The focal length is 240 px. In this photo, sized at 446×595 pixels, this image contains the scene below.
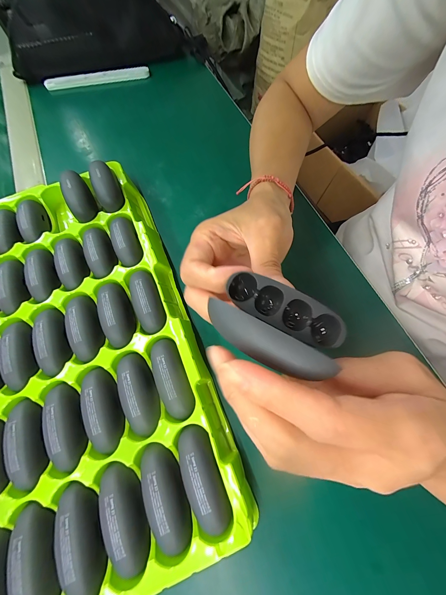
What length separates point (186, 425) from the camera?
0.184 meters

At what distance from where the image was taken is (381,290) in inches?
12.50

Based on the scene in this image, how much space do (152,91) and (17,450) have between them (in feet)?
1.732

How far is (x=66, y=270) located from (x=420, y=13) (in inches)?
13.82

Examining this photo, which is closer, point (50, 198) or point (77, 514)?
point (77, 514)

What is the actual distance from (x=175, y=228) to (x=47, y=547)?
29.2 cm

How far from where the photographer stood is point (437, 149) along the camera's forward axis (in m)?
0.198

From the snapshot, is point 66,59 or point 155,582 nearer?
point 155,582

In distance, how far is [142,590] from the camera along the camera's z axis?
0.149 m

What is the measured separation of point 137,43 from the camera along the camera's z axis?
40.1 centimetres

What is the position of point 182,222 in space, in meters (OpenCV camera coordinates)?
(-0.050, -0.092, 0.294)

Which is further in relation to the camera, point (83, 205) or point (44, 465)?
point (83, 205)

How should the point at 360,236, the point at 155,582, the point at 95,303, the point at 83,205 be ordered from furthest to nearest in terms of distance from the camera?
the point at 360,236 → the point at 83,205 → the point at 95,303 → the point at 155,582

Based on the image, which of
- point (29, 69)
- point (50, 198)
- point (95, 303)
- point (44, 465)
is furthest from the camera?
point (29, 69)

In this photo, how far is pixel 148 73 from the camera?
16.20 inches

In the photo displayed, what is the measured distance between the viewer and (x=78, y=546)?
157 mm

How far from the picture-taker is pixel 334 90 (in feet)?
0.809

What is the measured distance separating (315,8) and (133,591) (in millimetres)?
1312

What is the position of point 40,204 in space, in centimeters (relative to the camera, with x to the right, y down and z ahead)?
(-22.0, -11.2, 28.7)

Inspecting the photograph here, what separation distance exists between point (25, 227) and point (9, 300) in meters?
0.085

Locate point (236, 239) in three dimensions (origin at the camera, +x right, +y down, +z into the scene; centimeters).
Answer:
(1.0, -4.2, 17.5)

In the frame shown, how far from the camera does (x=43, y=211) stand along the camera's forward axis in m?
0.287

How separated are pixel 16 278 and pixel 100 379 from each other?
14.7 centimetres
